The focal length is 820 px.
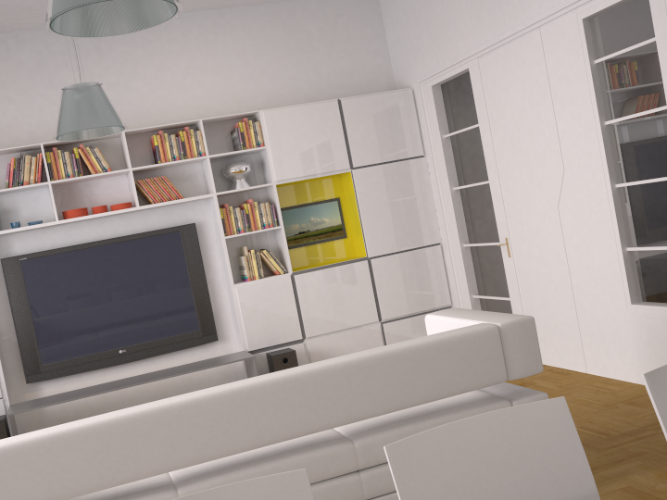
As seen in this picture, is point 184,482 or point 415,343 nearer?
point 184,482

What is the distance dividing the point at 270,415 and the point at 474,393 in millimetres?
1058

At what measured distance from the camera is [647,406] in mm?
4900

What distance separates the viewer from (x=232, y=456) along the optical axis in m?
3.48

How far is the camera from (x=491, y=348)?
3.61 m

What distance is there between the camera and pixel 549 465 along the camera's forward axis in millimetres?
1942

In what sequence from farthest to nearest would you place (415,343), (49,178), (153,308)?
(153,308) > (49,178) > (415,343)

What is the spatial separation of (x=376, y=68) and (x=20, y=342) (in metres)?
4.13

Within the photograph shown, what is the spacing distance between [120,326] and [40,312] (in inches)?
26.6

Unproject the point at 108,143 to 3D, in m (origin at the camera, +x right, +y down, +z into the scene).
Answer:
(-1.96, -0.93, 7.09)

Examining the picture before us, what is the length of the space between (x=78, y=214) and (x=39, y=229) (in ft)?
1.33

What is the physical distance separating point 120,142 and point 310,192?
1779 millimetres

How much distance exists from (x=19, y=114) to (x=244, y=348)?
9.14 ft

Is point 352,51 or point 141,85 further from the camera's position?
point 352,51

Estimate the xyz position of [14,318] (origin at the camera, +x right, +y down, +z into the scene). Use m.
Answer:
(-2.66, 0.58, 6.74)

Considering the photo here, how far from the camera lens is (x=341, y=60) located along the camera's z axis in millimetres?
7881

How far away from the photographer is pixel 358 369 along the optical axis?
342 centimetres

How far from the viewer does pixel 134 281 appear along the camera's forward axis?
7060 millimetres

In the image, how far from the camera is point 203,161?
23.9 ft

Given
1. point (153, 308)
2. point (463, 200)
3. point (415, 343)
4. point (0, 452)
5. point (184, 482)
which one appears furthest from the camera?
point (463, 200)

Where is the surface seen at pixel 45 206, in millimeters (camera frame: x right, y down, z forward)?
(-2453, -368, 6917)

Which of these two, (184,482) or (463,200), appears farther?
(463,200)

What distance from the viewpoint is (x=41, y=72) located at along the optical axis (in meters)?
7.01
